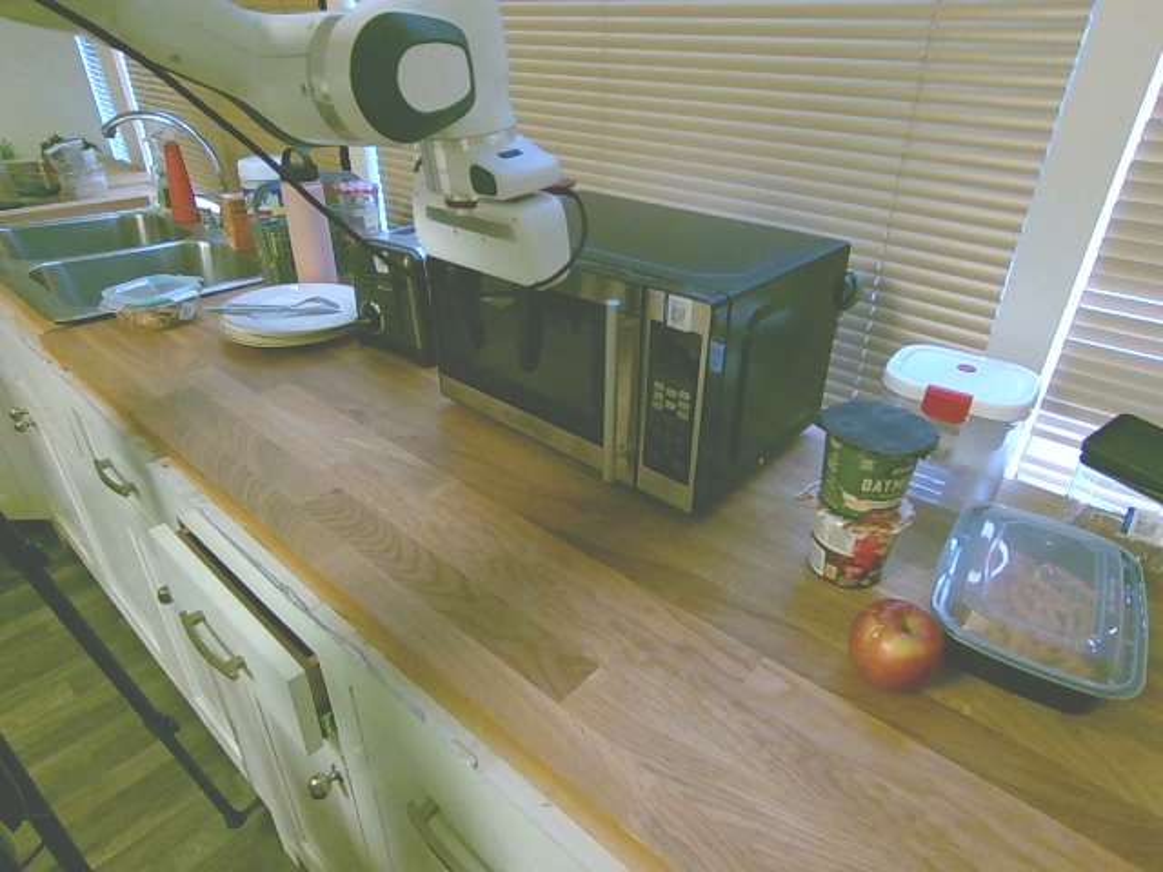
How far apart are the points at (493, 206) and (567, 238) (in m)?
0.068
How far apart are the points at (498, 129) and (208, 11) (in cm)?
21.9
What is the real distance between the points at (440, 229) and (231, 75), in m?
0.217
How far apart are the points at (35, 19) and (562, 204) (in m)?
0.355
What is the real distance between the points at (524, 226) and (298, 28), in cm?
21.1
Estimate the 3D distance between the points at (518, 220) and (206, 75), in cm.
24.3
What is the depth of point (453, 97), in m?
0.534
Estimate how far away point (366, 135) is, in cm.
53.0
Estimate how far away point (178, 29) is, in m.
0.484
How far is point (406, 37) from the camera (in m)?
0.493
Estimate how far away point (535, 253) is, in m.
0.599
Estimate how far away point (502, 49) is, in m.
0.581
